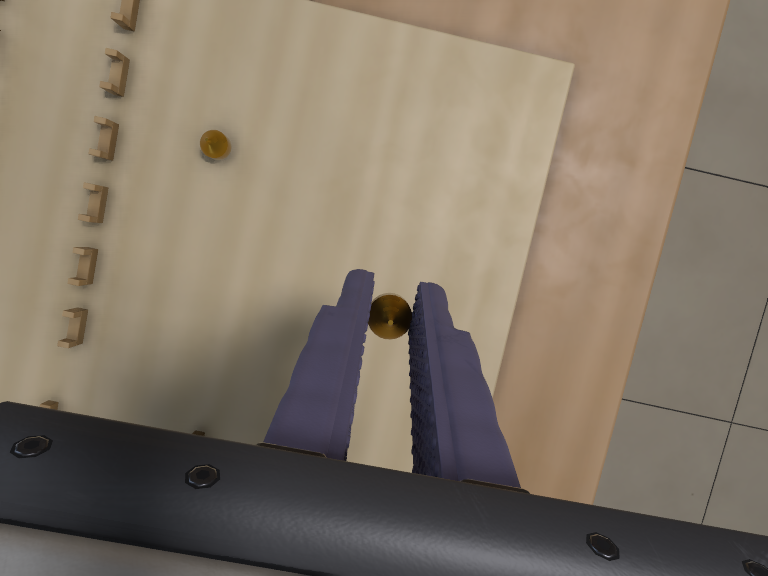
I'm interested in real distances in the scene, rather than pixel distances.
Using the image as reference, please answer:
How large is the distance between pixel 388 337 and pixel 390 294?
0.060 ft

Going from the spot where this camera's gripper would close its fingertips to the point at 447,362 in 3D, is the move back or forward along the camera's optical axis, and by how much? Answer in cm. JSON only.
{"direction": "back", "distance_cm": 7.1}

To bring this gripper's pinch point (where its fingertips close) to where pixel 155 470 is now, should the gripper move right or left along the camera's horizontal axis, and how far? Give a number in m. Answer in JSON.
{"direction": "left", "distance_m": 0.036}

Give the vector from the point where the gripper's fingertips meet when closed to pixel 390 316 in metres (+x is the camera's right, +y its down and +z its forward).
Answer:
(-0.001, 0.005, -0.016)

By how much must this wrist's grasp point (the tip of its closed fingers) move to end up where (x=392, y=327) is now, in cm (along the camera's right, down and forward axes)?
(0.0, 1.0, -1.4)

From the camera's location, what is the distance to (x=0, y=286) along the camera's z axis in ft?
1.15

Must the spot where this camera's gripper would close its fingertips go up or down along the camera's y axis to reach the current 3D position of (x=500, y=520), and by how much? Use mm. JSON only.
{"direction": "down", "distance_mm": 28}

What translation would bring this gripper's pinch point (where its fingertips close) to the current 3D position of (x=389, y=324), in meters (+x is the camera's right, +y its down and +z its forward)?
(-0.001, 0.008, -0.019)

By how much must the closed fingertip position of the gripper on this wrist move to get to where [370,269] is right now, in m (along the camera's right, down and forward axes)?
(-0.013, -0.020, 0.144)

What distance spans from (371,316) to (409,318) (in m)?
0.02

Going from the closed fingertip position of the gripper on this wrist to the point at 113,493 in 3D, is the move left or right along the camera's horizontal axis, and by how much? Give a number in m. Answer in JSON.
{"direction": "left", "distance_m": 0.039}

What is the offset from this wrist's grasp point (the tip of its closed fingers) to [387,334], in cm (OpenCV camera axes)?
(-0.2, 1.3, -1.1)

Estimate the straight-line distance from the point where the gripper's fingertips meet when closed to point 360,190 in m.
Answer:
0.16

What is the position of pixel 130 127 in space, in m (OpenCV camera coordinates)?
(-0.179, -0.113, 0.341)

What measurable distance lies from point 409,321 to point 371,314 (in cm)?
1.6

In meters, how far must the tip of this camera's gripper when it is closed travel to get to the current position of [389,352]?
0.16

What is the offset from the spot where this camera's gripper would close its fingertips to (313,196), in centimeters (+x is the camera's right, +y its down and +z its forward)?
(-5.4, -7.2, 13.9)

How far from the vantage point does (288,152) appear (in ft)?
1.13

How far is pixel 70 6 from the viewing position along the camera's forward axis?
0.33m

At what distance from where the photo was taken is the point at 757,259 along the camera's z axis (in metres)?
1.21
